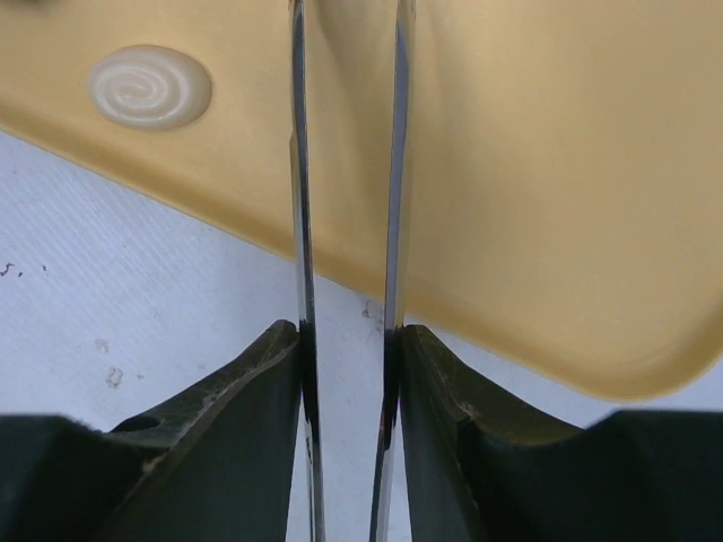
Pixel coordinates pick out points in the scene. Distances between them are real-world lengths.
Straight-line distance, pixel [593, 24] to pixel [471, 157]: 5.3 cm.
Straight-line distance, pixel [639, 212] to pixel [580, 192]: 2.3 cm.
The depth gap between pixel [580, 192] and the farther pixel [390, 496] is 5.8 cm.
Ranking pixel [471, 157] and pixel [115, 384] by depth, the farther comes out as pixel [115, 384].
Looking through the camera, pixel [593, 24] is about 14.9 cm away.
Between pixel [505, 466] and pixel [639, 212], the one closer to the camera is pixel [505, 466].
Pixel [115, 384] and pixel [390, 496] sit about 13.6 cm from each other.
